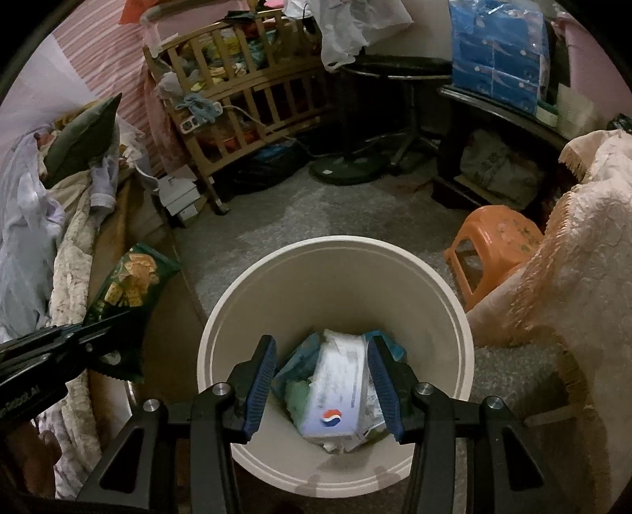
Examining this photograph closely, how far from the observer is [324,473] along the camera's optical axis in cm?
17.2

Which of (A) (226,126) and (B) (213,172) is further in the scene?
(B) (213,172)

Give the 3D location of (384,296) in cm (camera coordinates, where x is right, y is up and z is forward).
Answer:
(9.0, -2.1, 31.6)

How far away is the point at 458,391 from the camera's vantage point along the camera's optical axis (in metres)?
0.166

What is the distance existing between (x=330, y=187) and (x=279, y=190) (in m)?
0.228

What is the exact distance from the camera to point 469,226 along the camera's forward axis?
1.681 feet

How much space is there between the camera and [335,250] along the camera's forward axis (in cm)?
28.3

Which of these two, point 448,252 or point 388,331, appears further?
point 448,252

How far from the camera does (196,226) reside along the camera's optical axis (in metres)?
0.998

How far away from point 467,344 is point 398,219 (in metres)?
0.681

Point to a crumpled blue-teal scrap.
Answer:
(391, 344)

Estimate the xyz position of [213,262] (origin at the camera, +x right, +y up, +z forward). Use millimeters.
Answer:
(-386, 66, 845)

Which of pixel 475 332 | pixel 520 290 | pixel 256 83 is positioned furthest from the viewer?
pixel 256 83

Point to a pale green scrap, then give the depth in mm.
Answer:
(296, 395), 339 mm

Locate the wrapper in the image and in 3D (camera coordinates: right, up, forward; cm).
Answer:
[130, 285], at (-10.8, -0.3, 11.1)

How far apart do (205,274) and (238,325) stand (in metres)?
0.634

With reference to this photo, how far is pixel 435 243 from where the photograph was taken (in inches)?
27.62

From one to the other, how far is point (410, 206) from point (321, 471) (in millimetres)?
850

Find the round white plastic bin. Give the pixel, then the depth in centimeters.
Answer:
(336, 245), 28.0 centimeters

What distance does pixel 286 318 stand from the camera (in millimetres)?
339

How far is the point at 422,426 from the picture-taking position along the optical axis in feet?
0.202

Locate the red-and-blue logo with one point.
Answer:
(331, 418)

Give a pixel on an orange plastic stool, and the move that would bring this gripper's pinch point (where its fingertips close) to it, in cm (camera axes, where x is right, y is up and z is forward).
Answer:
(498,245), offset (40.2, 11.3, 30.1)
